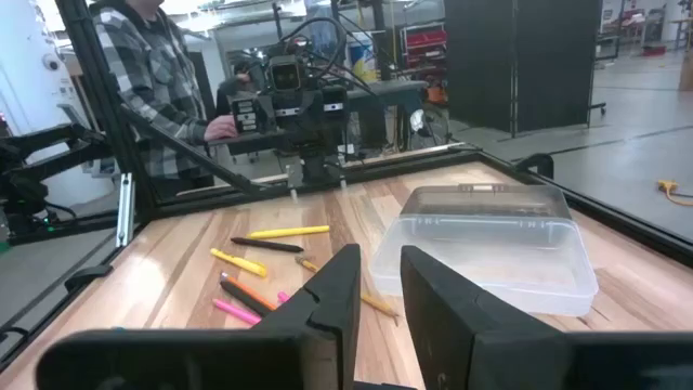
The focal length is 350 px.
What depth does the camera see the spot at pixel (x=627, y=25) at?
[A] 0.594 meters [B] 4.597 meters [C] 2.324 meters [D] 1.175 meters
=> B
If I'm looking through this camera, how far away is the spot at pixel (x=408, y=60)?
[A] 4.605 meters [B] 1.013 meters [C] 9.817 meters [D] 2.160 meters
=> A
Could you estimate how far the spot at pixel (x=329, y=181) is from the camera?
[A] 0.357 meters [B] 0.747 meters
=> B
